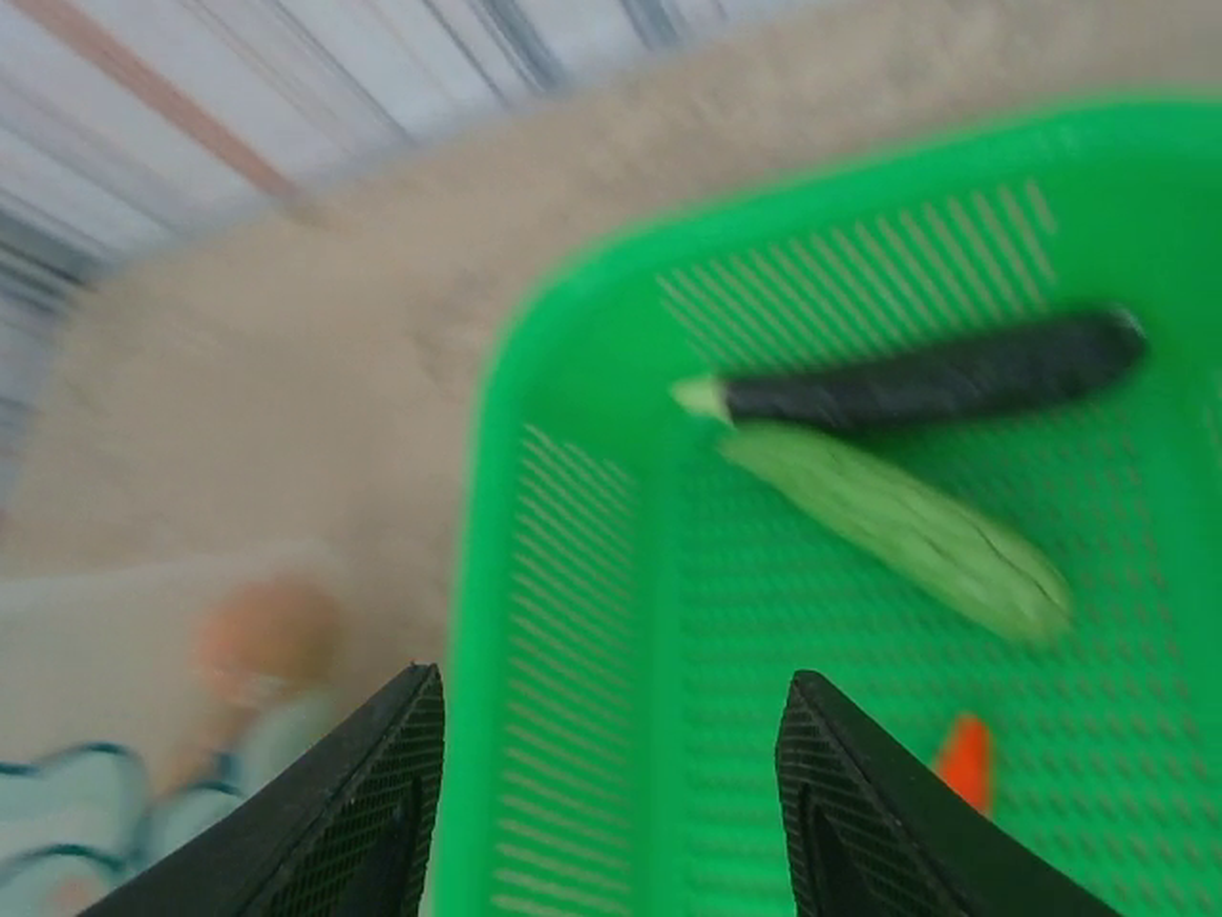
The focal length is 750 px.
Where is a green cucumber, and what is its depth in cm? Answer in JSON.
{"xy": [965, 558], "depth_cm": 24.5}
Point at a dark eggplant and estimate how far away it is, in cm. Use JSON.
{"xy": [1051, 362], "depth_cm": 25.1}
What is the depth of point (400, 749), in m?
0.081
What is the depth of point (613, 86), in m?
0.451
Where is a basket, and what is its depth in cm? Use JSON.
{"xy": [646, 600], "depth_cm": 32.1}
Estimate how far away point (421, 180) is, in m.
0.510
